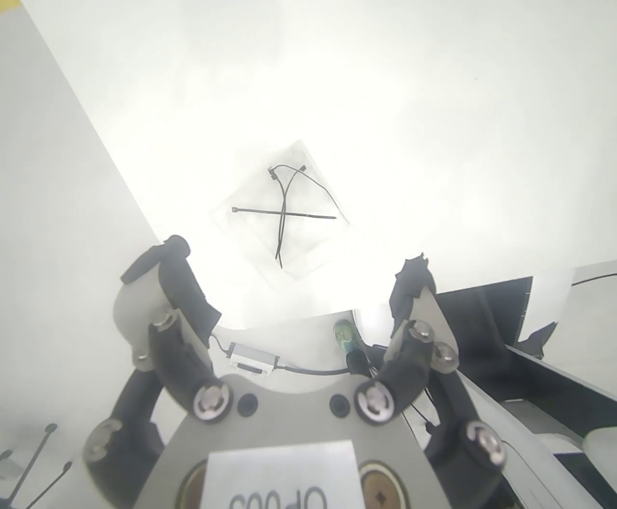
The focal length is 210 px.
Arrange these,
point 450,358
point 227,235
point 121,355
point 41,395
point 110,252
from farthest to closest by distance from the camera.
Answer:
1. point 41,395
2. point 121,355
3. point 110,252
4. point 227,235
5. point 450,358

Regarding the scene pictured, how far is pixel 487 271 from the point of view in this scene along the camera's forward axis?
9.01 inches

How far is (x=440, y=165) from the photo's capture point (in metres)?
0.19

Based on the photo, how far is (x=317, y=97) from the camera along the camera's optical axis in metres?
0.17

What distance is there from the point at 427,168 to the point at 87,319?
1672 millimetres

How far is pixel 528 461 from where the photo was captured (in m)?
0.34

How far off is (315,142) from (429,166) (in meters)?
0.10

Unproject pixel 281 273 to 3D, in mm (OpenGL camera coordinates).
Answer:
(-17, -23, -239)

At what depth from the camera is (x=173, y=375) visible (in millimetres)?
70

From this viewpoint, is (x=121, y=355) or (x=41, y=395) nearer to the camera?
(x=121, y=355)

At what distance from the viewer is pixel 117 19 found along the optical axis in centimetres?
15.7

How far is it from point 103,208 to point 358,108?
3.808 feet

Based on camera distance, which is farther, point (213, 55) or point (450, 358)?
point (213, 55)

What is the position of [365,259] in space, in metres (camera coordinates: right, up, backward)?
(0.074, -0.007, -0.229)

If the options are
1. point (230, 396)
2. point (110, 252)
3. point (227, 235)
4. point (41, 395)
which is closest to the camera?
point (230, 396)

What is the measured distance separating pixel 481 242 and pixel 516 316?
2.055ft

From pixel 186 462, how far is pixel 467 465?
7.8 cm

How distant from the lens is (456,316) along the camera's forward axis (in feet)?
2.09

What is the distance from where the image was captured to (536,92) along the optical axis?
6.51 inches

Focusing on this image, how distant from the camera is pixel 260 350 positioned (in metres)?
1.22

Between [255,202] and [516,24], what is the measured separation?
9.07 inches

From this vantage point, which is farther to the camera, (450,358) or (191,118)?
(191,118)

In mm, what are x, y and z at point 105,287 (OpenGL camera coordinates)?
(-973, -174, -1092)
